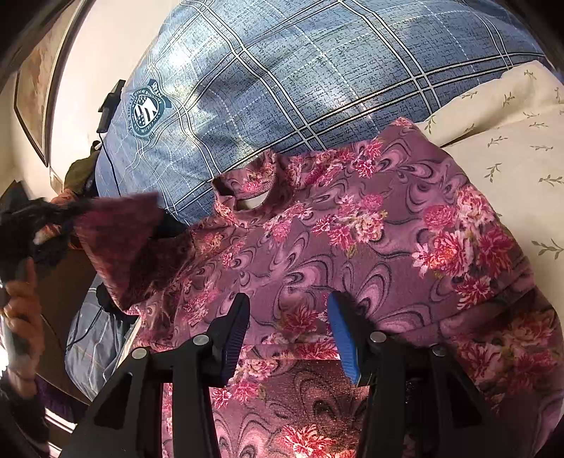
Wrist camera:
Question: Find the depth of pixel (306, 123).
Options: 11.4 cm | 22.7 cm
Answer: 22.7 cm

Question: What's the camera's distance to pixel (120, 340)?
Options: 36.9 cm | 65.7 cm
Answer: 36.9 cm

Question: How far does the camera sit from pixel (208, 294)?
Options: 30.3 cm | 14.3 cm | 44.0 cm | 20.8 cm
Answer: 20.8 cm

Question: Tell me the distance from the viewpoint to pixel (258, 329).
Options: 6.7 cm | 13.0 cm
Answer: 13.0 cm

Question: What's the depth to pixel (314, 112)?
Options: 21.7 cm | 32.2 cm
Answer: 21.7 cm

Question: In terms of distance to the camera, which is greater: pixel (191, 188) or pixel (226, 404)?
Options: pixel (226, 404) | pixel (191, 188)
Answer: pixel (191, 188)

